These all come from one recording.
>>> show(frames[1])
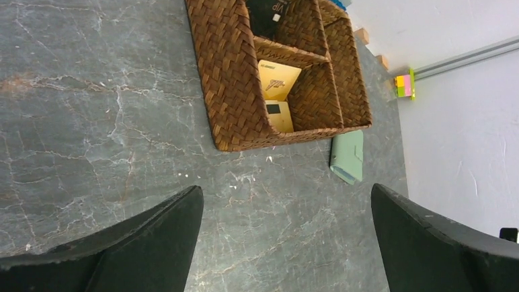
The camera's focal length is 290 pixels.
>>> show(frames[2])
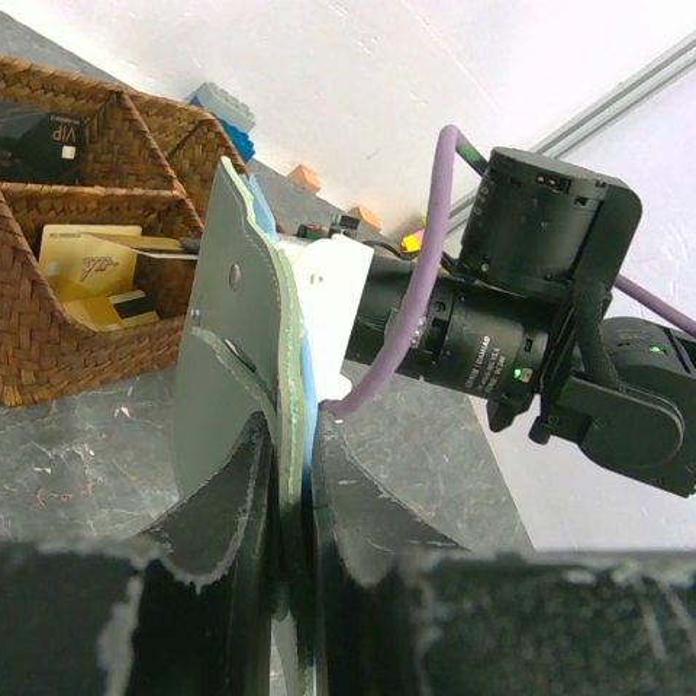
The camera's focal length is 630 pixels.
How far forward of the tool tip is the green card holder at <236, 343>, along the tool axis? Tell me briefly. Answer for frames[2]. 0.026 m.
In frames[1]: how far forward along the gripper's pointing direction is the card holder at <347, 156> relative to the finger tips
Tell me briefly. Approximately 0.239 m.
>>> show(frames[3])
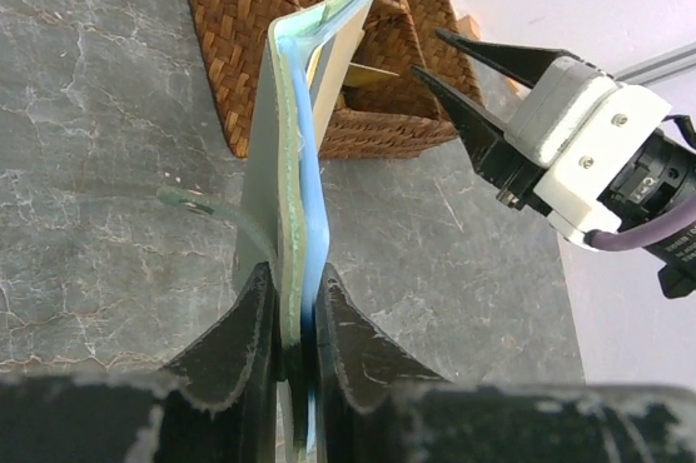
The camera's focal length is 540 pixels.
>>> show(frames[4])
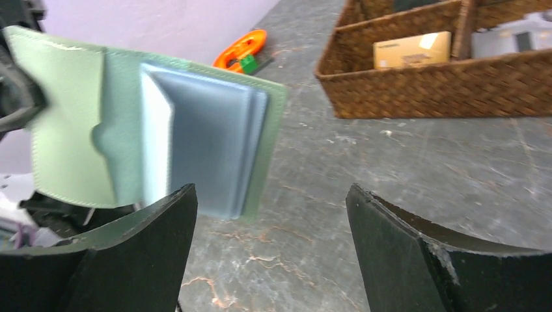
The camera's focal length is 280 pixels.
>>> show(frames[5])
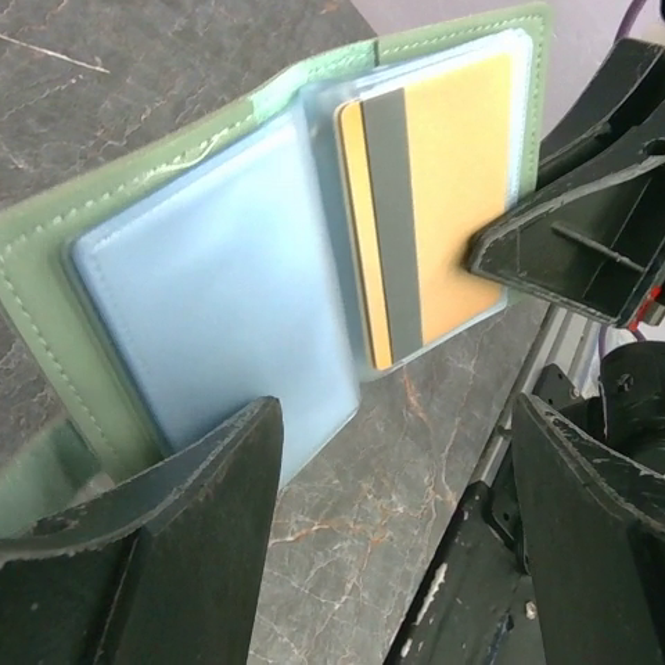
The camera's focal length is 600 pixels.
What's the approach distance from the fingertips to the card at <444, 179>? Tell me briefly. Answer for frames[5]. 0.057 m along the approach axis.
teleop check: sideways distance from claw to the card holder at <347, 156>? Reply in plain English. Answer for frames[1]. Roughly 0.105 m to the right for the card holder at <347, 156>.
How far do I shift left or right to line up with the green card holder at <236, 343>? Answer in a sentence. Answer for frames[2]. It's 0.015 m to the left.
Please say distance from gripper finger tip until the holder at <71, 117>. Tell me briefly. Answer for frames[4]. Looks like 0.119 m.
